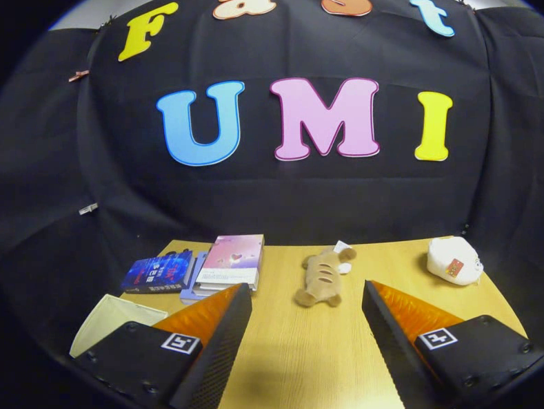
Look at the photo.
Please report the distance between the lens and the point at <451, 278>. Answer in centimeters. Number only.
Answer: 41.9
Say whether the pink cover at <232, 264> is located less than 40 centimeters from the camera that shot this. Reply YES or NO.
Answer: NO
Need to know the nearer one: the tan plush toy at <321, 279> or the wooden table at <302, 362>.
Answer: wooden table
